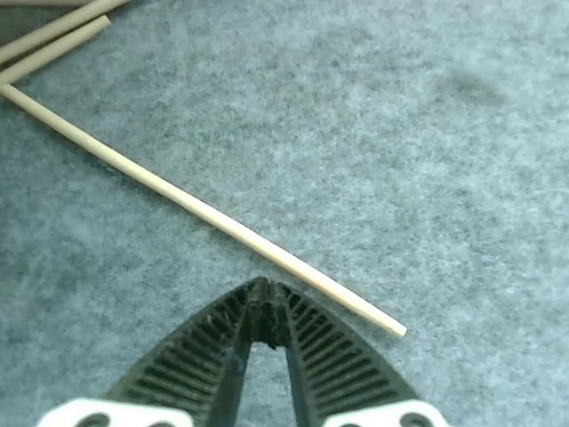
### Camera distance of point <450, 157>? Say it as you would aloud.
Sixteen centimetres.

### Let me know the depth of point <32, 285>. Say it as you would aloud.
Fifteen centimetres.

### Is the gap between the camera and point <304, 205> smaller than 30 centimetres?
Yes.

### Point <53, 374> and point <450, 157>: distance? Say it as you would aloud.
Seventeen centimetres.

### How far does point <458, 369> lie from the point of view of this shot? Say it as you would aloud.
Fourteen centimetres.

### Can you estimate how far point <246, 50> is from point <304, 205>? Say it as you would aloud.
Seven centimetres.

### Roughly how far is point <81, 97> from point <32, 285> in the actual scene? Say it as you would aloud.
Eight centimetres.

### Find out if point <53, 374> is farther than 30 centimetres from the camera
No.

